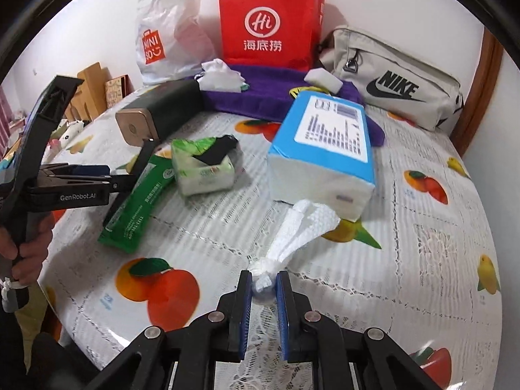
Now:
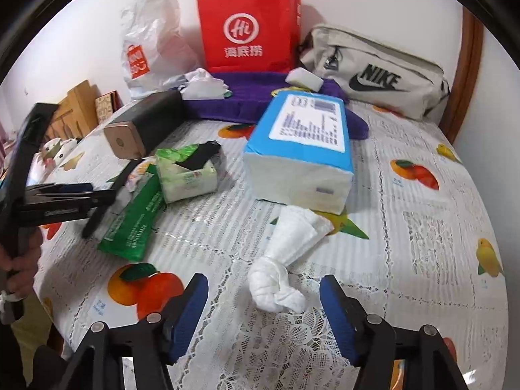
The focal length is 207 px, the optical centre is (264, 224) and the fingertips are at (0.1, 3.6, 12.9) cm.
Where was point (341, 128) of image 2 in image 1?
[364, 136]
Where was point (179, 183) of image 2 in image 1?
[196, 177]
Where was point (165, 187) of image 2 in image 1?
[181, 181]
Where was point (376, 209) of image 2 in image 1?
[389, 219]
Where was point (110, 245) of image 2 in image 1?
[110, 236]
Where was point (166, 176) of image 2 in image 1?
[182, 169]
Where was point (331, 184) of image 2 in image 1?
[352, 193]
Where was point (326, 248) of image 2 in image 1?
[341, 255]
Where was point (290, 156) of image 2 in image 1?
[315, 161]
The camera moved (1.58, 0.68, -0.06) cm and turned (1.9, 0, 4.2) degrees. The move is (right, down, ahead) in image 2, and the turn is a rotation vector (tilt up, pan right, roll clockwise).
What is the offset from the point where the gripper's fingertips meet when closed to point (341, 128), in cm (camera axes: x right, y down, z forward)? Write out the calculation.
In image 1: (364, 136)
Lens distortion: too large to triangulate
Depth by eye ≈ 17.3 cm
Right of the camera ≈ 7.4 cm
Down from the camera ≈ -9.2 cm
Offset = (right, down, depth) - fingertips = (7.4, -9.2, 17.3) - (0.1, 3.6, 12.9) = (7.3, -12.8, 4.4) cm
Between the fingers? no
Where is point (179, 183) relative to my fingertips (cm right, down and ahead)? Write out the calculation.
In image 1: (196, 177)
Lens distortion: too large to triangulate
Depth by eye ≈ 17.9 cm
Right of the camera ≈ -7.9 cm
Down from the camera ≈ -3.8 cm
Offset = (right, down, depth) - fingertips = (-7.9, -3.8, 17.9) - (0.1, 3.6, 12.9) = (-8.0, -7.4, 5.0) cm
Between the fingers? no
